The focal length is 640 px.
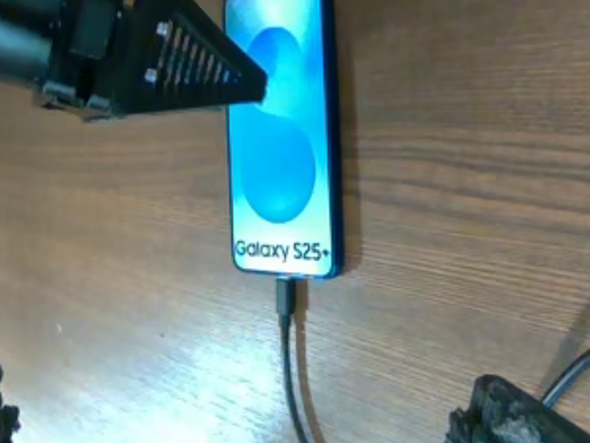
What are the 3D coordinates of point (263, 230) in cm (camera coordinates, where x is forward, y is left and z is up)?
(34.5, 1.8, -0.4)

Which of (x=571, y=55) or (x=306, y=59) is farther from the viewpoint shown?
(x=306, y=59)

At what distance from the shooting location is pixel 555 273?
0.254 m

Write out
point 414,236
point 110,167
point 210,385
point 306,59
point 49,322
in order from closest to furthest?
point 414,236 < point 306,59 < point 210,385 < point 110,167 < point 49,322

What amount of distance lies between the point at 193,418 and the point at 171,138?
0.586ft

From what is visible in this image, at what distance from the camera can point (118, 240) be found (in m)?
0.453

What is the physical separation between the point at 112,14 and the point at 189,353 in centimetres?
22.6

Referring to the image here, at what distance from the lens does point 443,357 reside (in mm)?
288

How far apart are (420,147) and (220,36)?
104 mm

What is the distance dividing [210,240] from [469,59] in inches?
7.41

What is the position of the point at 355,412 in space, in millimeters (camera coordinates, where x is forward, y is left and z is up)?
(322, -29, -92)

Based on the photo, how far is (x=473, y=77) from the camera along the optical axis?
0.269m

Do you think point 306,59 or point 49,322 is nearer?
point 306,59

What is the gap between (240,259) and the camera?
1.177 ft

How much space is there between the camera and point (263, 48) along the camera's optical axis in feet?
1.098

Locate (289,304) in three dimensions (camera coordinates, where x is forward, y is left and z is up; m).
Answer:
(0.342, 0.004, -0.043)

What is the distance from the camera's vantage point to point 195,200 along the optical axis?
0.394 metres

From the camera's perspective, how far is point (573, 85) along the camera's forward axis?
24.4cm

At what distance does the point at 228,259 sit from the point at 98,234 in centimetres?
14.4

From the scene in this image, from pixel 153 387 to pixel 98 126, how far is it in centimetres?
19.3

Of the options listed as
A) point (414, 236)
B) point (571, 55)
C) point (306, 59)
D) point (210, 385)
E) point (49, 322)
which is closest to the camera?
point (571, 55)

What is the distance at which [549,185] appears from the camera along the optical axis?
0.831 ft
